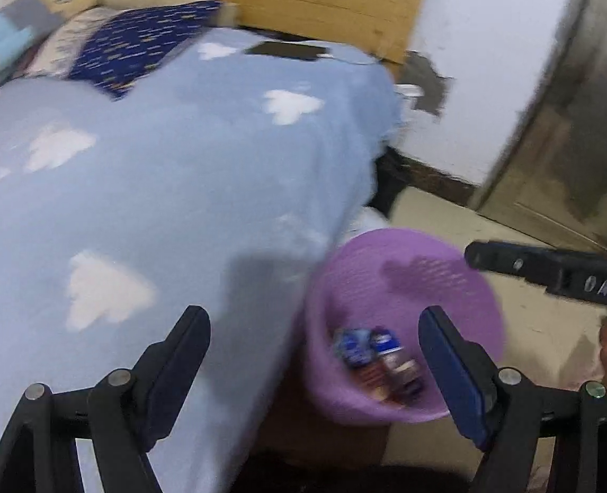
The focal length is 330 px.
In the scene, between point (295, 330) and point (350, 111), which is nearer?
point (295, 330)

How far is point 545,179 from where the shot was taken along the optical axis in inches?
29.49

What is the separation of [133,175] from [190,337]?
1.087 feet

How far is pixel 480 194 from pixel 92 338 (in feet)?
3.31

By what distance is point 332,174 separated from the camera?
16.83 inches

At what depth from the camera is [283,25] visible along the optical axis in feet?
2.18

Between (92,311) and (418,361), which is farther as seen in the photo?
(418,361)

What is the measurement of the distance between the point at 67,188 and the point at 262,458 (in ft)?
1.45

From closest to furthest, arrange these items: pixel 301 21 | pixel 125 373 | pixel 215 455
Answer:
pixel 125 373, pixel 215 455, pixel 301 21

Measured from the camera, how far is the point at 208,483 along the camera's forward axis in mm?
208

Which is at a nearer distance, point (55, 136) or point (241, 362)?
point (241, 362)

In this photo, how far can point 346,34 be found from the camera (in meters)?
0.64

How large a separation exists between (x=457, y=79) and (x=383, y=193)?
362 millimetres

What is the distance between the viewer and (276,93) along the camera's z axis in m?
0.48

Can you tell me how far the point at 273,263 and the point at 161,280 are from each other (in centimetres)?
11.5

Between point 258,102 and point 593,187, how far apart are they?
38.67 inches

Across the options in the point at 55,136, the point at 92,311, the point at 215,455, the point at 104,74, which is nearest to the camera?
the point at 215,455

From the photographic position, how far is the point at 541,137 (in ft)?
2.20

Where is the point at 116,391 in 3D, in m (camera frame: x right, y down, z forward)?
(-0.047, 0.037, 0.066)

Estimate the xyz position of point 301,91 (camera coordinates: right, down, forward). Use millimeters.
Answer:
(-4, -249, 484)

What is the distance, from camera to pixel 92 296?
25.6cm

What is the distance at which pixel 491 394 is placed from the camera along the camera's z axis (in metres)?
0.07

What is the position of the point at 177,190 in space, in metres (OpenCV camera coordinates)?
(-0.144, -0.062, 0.349)
